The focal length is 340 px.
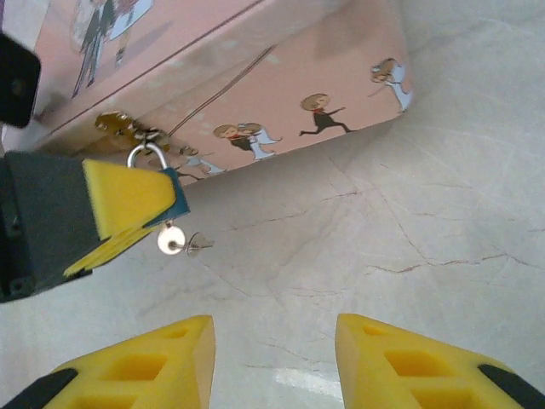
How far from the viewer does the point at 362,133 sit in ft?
0.68

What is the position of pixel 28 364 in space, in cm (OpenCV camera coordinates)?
(-30.2, 20.0, 41.8)

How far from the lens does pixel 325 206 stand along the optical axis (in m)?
0.22

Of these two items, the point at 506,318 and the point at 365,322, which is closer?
the point at 365,322

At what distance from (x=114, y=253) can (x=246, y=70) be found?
0.12 meters

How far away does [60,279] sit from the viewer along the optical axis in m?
0.15

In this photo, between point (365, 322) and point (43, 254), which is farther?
point (43, 254)

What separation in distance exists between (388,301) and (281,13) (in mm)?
158

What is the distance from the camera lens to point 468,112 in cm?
17.7

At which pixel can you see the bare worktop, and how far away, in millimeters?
[426,238], 183 millimeters

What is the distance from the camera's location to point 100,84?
155 mm

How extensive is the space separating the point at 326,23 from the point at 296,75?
2.4cm

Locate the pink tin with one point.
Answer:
[324, 77]

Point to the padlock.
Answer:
(146,156)

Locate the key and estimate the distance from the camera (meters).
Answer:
[173, 239], 0.169 meters

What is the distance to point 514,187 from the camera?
16.3 cm

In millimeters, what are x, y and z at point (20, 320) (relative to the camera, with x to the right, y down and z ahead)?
(-329, 153, 440)

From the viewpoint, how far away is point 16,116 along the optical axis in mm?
174

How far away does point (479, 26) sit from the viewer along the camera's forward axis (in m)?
0.18

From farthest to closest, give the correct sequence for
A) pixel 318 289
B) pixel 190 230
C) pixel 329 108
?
pixel 190 230 > pixel 318 289 > pixel 329 108

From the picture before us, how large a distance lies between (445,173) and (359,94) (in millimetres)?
75
